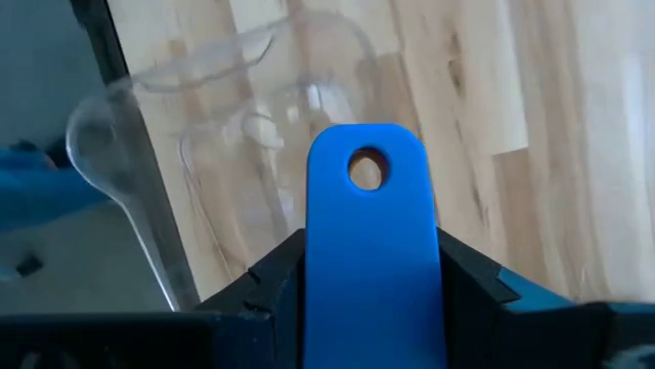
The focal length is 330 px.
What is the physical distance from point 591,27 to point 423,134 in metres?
0.165

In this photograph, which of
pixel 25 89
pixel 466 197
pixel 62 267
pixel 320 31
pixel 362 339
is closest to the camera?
pixel 362 339

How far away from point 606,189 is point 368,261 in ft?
1.059

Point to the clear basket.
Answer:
(215, 154)

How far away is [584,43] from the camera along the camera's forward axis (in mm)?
276

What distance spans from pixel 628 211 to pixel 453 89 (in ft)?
0.647

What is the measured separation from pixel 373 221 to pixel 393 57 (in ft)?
0.762

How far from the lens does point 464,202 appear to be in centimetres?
29.6

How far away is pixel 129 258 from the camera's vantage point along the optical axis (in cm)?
88.3

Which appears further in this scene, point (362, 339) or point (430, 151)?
point (430, 151)

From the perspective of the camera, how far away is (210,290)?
0.305 metres

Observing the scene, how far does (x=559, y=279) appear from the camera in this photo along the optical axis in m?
0.307

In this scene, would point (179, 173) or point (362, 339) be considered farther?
point (179, 173)

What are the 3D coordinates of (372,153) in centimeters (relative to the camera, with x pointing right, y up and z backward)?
(1.0, 0.9, -8.9)

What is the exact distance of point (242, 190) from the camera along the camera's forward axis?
11.42 inches

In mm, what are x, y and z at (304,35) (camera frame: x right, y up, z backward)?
(-24, 125, -274)

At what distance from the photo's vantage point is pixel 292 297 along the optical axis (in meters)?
0.073

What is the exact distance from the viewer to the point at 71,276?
902mm
